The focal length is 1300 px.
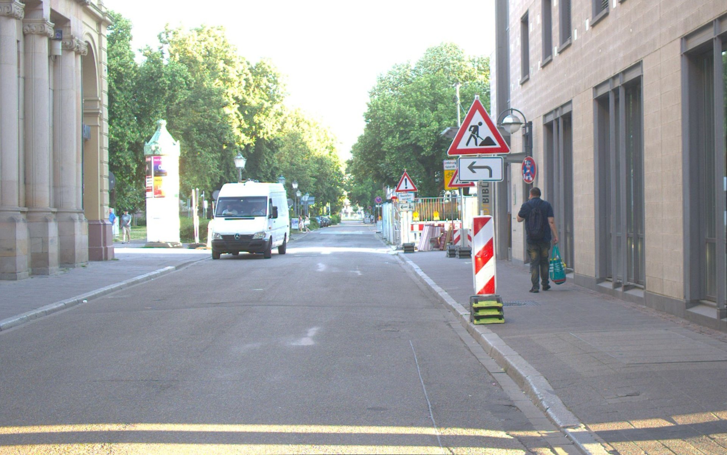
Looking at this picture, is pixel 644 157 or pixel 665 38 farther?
pixel 644 157

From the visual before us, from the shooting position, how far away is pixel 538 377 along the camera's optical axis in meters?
11.5

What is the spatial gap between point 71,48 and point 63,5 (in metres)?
1.83

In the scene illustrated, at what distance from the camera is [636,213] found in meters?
19.6

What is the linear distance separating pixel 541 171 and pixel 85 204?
12.0 meters

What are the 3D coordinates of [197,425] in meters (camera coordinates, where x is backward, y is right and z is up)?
(-9.26, -1.17, -1.43)

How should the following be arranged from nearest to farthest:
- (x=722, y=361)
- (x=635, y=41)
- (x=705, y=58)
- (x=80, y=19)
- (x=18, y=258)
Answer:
(x=722, y=361)
(x=705, y=58)
(x=635, y=41)
(x=18, y=258)
(x=80, y=19)

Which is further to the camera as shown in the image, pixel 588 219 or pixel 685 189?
pixel 588 219

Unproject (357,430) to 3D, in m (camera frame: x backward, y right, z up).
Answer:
(-9.17, -0.03, -1.46)

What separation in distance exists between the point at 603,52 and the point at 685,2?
5.65 m

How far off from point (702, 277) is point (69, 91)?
21.3m

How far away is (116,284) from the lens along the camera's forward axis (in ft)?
87.8

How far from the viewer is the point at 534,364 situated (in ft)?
41.1

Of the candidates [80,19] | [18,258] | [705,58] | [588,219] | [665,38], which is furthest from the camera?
[80,19]

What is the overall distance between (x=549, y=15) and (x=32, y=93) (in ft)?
39.4

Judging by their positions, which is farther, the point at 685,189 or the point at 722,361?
the point at 685,189

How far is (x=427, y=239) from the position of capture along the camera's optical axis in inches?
1981

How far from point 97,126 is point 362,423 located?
28.6 meters

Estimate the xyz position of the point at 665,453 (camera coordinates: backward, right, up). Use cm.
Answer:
(-818, 192, -144)

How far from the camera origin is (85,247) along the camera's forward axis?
108 ft

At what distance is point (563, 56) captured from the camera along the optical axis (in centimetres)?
2624

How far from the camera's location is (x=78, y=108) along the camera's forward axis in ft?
109

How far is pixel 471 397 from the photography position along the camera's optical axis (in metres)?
11.0
